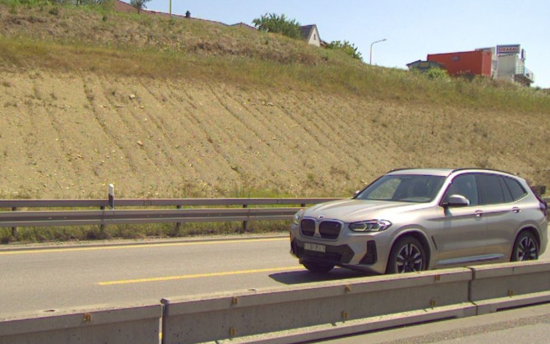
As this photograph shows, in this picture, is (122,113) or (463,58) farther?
(463,58)

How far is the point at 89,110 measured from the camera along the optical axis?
68.3 ft

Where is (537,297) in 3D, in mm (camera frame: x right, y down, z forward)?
(3225, 1509, 8058)

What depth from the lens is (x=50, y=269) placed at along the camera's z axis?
8.36m

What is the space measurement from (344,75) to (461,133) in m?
7.25

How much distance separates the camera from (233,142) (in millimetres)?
23246

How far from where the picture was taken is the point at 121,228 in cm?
1311

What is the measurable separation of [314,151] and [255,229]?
10.8m

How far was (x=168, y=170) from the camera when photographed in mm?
19656

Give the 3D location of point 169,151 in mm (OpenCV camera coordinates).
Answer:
(-3724, -694, 20629)

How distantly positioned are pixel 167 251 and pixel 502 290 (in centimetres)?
564

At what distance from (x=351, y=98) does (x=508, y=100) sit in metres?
18.7

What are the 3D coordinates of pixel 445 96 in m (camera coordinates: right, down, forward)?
(10.83, -4.70, 40.95)

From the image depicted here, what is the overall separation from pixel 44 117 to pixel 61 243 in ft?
30.7

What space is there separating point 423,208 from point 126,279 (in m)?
4.21

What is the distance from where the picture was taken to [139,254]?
34.2ft

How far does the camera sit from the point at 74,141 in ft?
61.6

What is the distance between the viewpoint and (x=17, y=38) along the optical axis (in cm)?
2331

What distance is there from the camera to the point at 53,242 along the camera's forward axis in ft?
37.0

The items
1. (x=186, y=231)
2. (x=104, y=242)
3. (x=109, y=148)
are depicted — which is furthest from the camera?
(x=109, y=148)

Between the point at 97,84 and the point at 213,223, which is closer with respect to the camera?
the point at 213,223

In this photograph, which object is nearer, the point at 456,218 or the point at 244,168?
the point at 456,218

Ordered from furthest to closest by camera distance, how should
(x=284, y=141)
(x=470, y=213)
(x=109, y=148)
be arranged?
(x=284, y=141) > (x=109, y=148) > (x=470, y=213)
